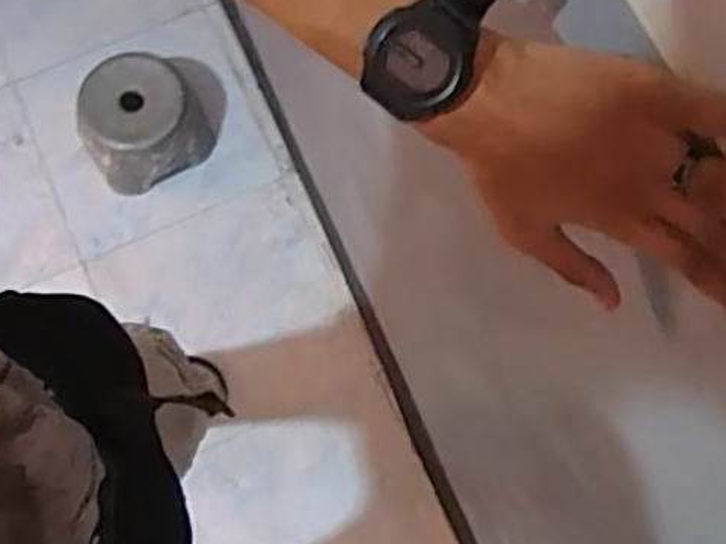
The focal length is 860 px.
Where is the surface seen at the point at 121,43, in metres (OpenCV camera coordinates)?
(-0.454, -0.429, 1.581)

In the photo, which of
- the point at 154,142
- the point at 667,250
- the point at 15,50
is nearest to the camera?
the point at 667,250

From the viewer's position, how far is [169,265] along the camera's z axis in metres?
1.459

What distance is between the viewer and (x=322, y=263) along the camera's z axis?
1462mm

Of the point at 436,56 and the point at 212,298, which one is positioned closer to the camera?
the point at 436,56

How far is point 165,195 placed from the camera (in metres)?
1.483

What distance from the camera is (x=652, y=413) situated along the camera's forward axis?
53.7 centimetres

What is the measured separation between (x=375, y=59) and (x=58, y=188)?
1208mm

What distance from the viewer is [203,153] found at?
149.9cm

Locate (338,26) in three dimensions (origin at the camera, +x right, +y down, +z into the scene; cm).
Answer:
(-1.1, -11.1, 38.6)

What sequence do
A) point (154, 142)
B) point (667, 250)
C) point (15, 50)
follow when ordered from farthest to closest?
1. point (15, 50)
2. point (154, 142)
3. point (667, 250)

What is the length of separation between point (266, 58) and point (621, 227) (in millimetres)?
1204

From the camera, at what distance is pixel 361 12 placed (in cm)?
38.5

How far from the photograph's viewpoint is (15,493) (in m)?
0.363

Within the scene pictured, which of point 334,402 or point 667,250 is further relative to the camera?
point 334,402

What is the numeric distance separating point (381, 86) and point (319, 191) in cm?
108.2

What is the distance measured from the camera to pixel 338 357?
1.431 metres

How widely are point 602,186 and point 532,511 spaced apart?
0.573m

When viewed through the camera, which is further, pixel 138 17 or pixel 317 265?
pixel 138 17

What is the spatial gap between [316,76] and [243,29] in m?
0.168

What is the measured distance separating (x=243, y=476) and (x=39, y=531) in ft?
3.379

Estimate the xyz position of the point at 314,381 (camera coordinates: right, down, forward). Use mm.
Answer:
(-82, 182, 1432)

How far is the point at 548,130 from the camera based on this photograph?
391 mm
